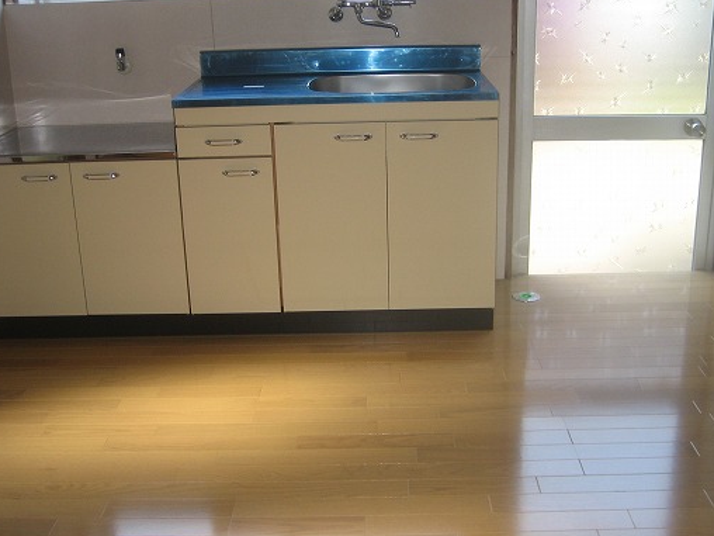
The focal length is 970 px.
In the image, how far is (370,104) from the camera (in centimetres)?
347

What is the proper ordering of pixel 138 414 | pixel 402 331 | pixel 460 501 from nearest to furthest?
pixel 460 501 → pixel 138 414 → pixel 402 331

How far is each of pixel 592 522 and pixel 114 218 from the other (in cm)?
205

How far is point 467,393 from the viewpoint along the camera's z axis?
10.7 ft

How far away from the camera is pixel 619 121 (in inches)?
161

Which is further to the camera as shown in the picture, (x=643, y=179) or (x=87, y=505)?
(x=643, y=179)

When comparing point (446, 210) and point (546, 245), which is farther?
point (546, 245)

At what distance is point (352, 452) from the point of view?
293cm

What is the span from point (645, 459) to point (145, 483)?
1456mm

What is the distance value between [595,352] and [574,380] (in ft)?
0.86

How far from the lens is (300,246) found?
11.9ft

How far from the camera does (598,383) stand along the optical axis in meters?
3.32

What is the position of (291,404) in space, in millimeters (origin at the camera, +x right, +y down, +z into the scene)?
(-217, 454, 3238)

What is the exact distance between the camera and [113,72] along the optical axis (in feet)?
13.1

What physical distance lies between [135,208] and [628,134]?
2082 mm

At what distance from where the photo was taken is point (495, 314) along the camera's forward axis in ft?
12.9

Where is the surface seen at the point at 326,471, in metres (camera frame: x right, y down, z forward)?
(-0.09, 0.59, 2.83)

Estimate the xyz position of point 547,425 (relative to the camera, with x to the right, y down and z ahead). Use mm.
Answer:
(601, 497, 3043)

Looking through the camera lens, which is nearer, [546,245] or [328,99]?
[328,99]

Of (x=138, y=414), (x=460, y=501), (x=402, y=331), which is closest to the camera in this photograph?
(x=460, y=501)

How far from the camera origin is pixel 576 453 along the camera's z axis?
113 inches

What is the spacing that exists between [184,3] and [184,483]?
6.60 ft

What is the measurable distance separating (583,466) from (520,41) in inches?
76.2
